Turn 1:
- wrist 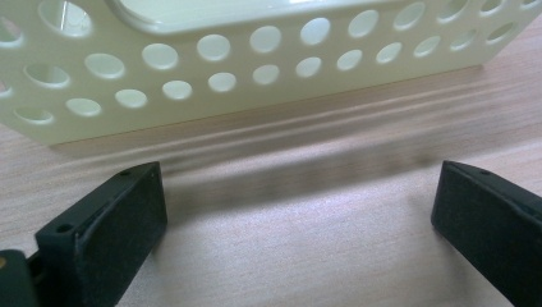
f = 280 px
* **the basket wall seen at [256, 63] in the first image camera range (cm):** 8.8
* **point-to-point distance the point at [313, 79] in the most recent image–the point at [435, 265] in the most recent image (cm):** 7.6
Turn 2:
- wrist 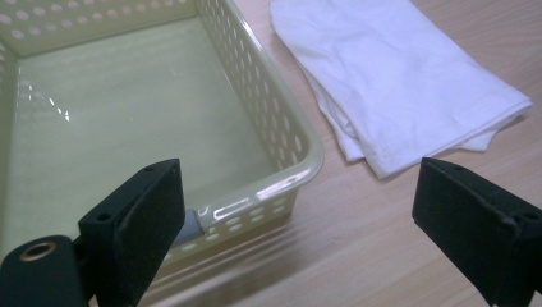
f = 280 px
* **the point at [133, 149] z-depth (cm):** 23.1
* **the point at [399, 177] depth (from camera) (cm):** 21.9
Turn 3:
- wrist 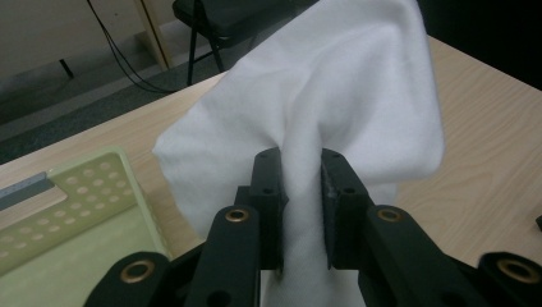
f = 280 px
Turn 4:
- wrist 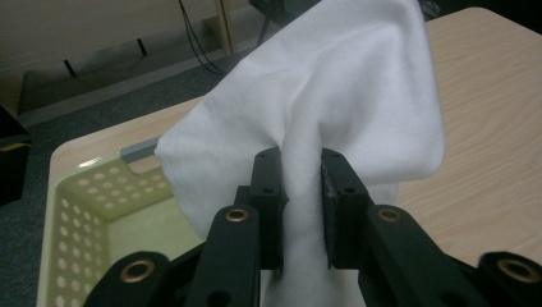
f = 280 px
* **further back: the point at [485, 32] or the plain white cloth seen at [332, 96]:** point at [485, 32]
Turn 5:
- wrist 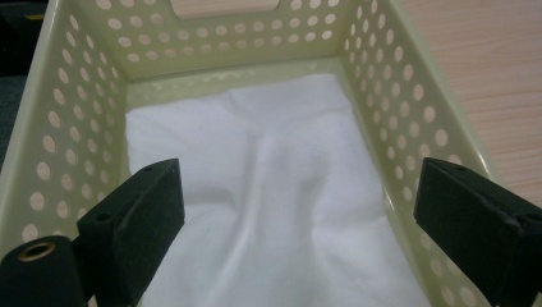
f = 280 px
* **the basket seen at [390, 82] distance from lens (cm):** 18.3
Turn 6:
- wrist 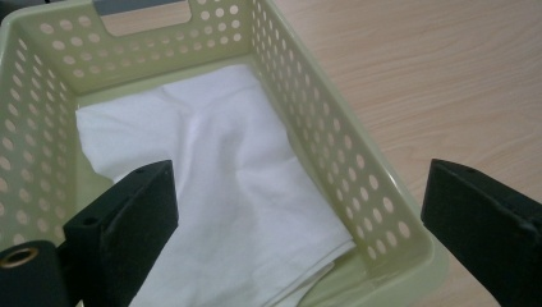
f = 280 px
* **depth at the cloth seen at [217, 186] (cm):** 20.7
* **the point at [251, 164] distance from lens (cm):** 22.9
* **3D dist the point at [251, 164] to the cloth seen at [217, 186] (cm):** 3.5
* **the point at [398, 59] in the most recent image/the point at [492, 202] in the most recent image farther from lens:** point at [398, 59] in the most recent image
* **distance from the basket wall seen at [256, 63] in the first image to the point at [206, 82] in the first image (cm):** 1.8
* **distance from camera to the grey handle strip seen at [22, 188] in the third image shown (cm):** 23.7
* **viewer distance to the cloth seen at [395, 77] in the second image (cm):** 26.1
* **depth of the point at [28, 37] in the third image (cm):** 117.9
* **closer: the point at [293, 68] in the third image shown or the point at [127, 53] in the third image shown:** point at [293, 68] in the third image shown
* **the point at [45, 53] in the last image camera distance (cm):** 24.8
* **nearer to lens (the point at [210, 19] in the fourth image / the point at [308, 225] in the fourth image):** point at [308, 225] in the fourth image
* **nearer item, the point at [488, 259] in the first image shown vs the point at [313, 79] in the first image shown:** point at [488, 259] in the first image shown
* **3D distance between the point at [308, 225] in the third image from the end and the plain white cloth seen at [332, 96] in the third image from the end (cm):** 4.8
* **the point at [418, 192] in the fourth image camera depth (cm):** 31.5
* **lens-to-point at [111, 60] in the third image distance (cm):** 163.3
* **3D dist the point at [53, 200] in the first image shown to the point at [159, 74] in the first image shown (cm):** 6.2
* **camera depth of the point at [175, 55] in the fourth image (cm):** 165.9
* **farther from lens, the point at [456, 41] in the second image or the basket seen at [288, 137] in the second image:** point at [456, 41] in the second image
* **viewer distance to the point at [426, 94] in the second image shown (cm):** 24.9
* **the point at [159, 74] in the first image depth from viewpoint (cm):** 8.3
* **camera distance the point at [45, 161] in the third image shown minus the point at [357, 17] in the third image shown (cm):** 23.8
